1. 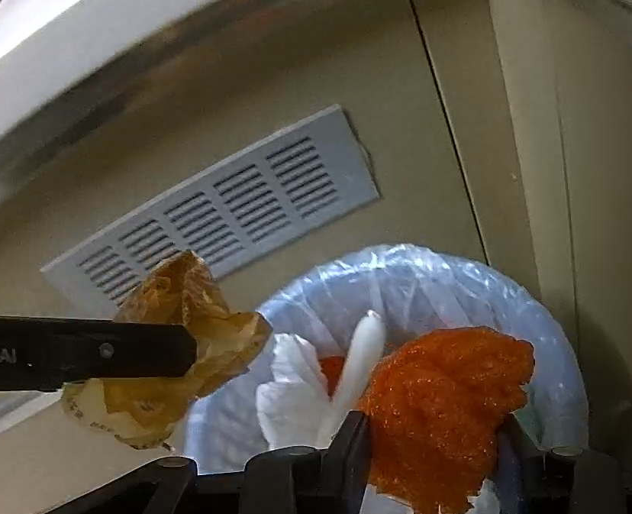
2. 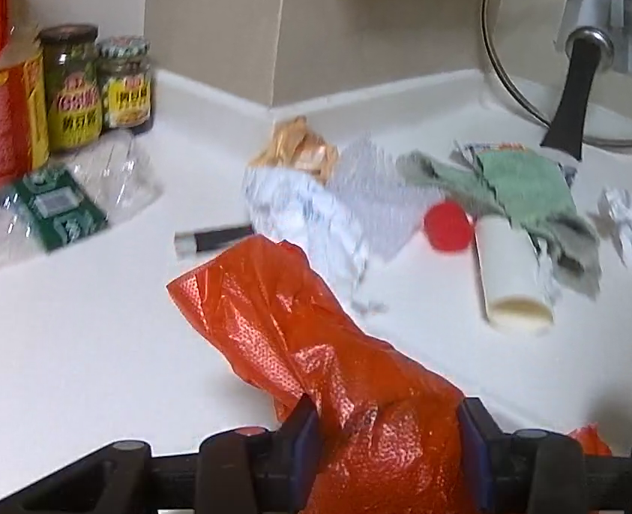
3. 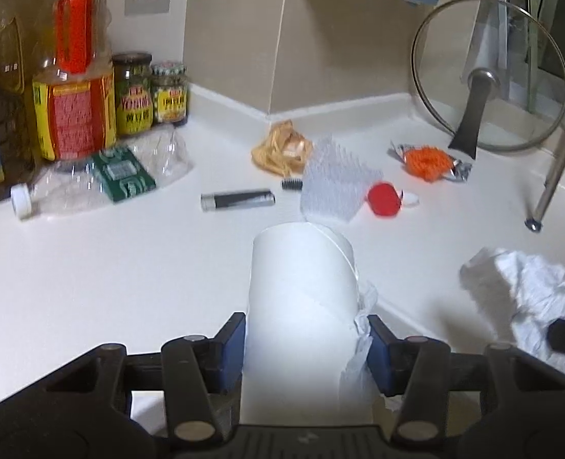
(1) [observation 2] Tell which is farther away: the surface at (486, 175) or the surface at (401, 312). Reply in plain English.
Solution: Looks like the surface at (486, 175).
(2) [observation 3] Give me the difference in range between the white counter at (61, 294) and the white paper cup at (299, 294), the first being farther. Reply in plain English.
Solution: About 0.142 m.
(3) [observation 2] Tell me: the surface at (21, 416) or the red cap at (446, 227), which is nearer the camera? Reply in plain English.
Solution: The surface at (21, 416) is closer.
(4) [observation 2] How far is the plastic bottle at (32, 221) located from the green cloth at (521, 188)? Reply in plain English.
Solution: Straight line: 0.389 m.
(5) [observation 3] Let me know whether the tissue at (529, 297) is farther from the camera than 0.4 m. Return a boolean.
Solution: False
